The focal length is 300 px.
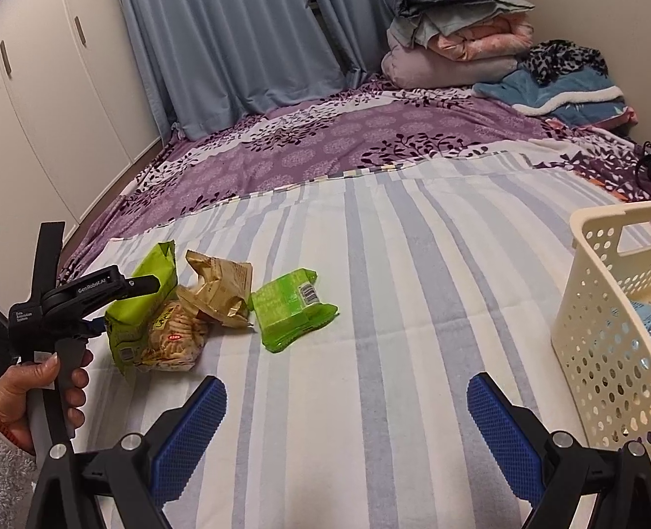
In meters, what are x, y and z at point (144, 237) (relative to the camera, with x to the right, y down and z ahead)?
(-0.482, -0.082, 0.703)

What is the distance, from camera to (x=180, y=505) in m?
0.160

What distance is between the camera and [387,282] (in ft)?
0.910

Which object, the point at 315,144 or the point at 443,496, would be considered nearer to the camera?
the point at 443,496

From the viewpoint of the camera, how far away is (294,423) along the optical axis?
0.198m

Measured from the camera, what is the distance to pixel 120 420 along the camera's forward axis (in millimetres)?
236

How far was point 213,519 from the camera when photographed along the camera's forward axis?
0.487 feet

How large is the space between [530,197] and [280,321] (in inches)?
13.75

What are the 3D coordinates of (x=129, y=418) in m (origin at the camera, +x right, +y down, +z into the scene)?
(-0.209, 0.152, 0.235)

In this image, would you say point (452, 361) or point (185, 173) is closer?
point (452, 361)

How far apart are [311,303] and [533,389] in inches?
7.36

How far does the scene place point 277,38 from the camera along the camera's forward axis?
108.5 centimetres

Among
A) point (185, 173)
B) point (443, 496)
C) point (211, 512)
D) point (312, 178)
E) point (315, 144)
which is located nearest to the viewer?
point (443, 496)

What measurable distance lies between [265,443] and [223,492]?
0.053 metres

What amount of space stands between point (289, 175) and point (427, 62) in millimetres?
805

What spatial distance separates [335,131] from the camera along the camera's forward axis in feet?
2.886

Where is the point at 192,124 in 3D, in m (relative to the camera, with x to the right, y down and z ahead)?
(-0.679, -0.720, 1.320)

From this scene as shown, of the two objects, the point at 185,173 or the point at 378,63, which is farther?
the point at 378,63

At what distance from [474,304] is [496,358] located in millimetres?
54

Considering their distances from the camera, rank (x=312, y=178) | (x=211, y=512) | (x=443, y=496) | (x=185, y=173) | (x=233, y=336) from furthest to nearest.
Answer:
(x=185, y=173) → (x=312, y=178) → (x=233, y=336) → (x=211, y=512) → (x=443, y=496)

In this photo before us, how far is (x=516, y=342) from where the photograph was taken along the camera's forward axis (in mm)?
191

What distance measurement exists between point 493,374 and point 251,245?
327 mm

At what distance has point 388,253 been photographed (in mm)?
310
